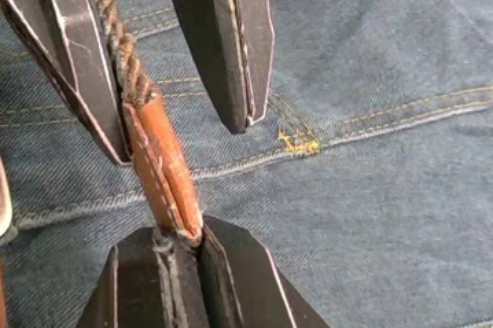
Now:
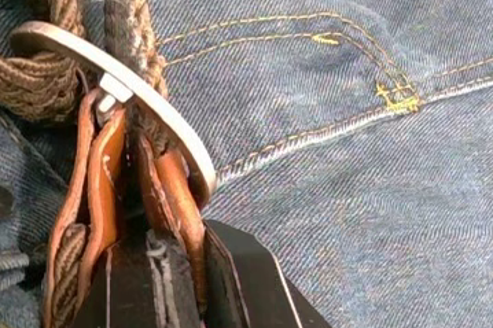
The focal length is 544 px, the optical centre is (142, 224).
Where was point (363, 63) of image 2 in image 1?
[268, 115]
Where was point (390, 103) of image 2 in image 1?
[290, 146]
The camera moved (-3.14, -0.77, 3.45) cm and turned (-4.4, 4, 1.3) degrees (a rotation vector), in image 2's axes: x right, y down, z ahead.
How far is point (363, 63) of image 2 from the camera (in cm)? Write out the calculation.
Match in image 1: (268, 115)
Lens distortion: small
With the camera's turn undone = (268, 115) rotated by (4.4, -4, -1.3) degrees = (228, 70)
Shift in x = 228 - 363 = -135 px
Pixels from centre = 228 - 142 = 86 px
Depth = (focal length × move right - pixels from centre × move ahead) / shift = (544 × (-3.14) - 86 × 3.45) / (-135) = (-1708.16 - 296.7) / (-135) = -2004.86 / (-135) = 14.9 cm
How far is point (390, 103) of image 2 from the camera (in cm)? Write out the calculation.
Match in image 1: (290, 146)
Lens distortion: small
With the camera's turn undone = (290, 146) rotated by (4.4, -4, -1.3) degrees = (249, 102)
Shift in x = 249 - 390 = -141 px
Pixels from centre = 249 - 142 = 107 px
Depth = (focal length × move right - pixels from centre × move ahead) / shift = (544 × (-3.14) - 107 × 3.45) / (-141) = (-1708.16 - 369.15) / (-141) = -2077.31 / (-141) = 14.7 cm
